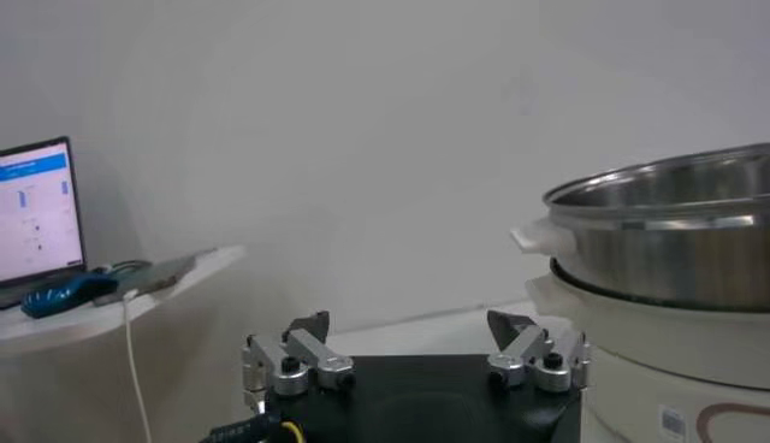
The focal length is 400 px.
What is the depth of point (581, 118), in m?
0.651
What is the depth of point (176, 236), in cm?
78.9
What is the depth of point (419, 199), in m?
0.710
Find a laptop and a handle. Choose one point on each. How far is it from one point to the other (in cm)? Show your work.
Laptop: pixel (41, 232), depth ~ 70.4 cm
Handle: pixel (542, 237), depth ~ 35.2 cm
Gap in the image plane ~ 75.5 cm
Depth gap = 70.4 - 35.2 = 35.2 cm
Straight-line distance = sqrt(gap in the image plane**2 + depth gap**2) = sqrt(75.5**2 + 35.2**2) = 83.3 cm
